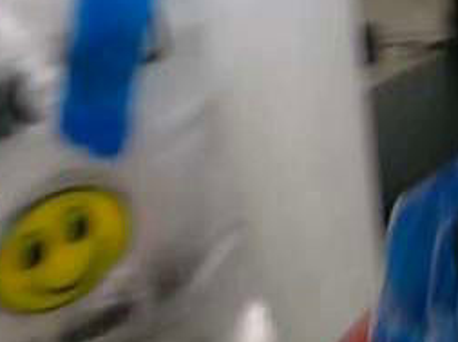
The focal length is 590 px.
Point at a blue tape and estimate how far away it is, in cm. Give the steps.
Location: (113, 13)
Opposite edges: (76, 22), (145, 35)
Span in pixels = √((145 - 76)² + (35 - 22)²) = 70 px
Actual span ≈ 5.0 cm
Depth = focal length · actual span / span in pixels = 590 · 5.0 / 70 = 42.1 cm
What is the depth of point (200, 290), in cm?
48.6
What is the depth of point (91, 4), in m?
0.403
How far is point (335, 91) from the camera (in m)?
0.735
